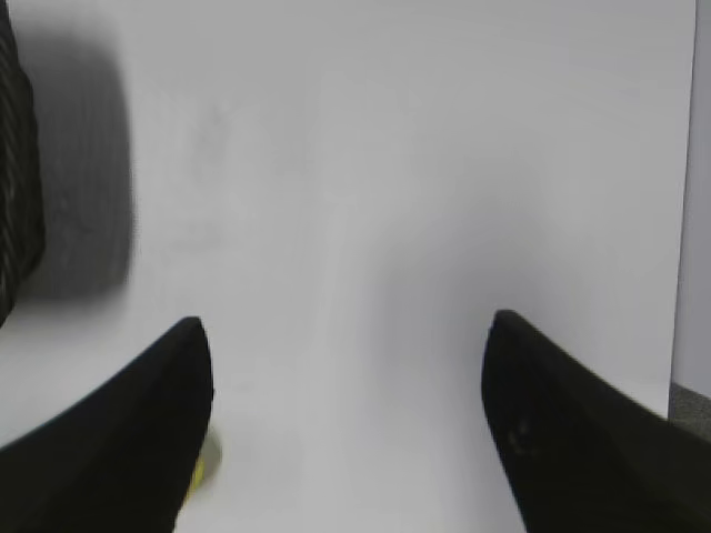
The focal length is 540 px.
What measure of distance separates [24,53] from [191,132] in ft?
0.363

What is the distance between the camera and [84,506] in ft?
0.215

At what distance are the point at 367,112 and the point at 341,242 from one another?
88 millimetres

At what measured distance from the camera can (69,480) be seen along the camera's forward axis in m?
0.065

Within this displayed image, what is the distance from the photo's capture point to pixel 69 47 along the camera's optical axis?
1.129 feet

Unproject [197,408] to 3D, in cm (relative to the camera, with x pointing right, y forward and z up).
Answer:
(-3.2, 10.9, -3.2)

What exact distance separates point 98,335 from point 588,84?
0.368 m

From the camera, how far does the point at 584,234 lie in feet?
1.254

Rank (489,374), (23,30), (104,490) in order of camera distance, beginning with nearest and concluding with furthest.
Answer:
(104,490) → (489,374) → (23,30)

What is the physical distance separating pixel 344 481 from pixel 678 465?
13.45 inches

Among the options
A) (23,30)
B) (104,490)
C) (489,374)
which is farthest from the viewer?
(23,30)

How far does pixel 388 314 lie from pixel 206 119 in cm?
17.7

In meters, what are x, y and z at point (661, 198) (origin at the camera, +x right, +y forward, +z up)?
(0.213, 0.386, 0.034)

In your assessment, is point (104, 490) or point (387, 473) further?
point (387, 473)

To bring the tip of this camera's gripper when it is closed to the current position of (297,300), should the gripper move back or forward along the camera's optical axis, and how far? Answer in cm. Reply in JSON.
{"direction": "forward", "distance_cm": 24.6}

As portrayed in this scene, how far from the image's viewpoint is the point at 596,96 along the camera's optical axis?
14.86 inches

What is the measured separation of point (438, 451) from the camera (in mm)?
382

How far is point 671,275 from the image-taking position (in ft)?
1.281

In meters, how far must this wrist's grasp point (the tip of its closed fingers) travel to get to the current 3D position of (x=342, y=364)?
0.257

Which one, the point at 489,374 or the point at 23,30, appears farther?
the point at 23,30

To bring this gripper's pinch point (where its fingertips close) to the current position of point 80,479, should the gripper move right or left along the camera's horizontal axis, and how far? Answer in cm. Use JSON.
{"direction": "left", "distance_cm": 3.2}

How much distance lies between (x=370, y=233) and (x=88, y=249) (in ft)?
0.599

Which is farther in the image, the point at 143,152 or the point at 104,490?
the point at 143,152

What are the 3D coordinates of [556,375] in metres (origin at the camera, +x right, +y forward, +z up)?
(0.033, 0.091, -0.022)

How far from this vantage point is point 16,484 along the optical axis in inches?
2.50

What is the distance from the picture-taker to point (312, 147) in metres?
0.362

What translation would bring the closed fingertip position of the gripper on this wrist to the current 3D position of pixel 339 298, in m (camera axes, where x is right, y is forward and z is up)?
(-0.011, 0.248, -0.010)
